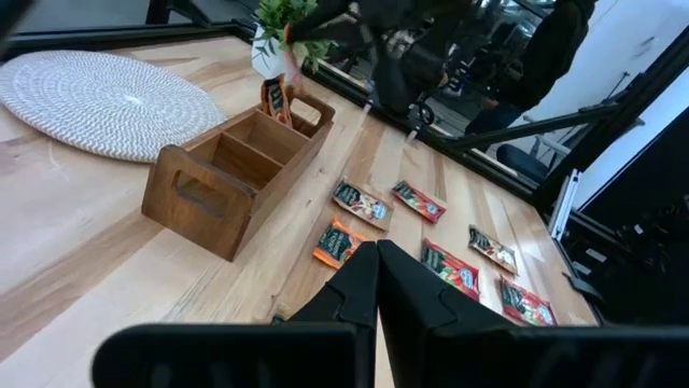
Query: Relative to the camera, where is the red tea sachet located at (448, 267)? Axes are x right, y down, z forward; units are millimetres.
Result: (115, 79, 394)
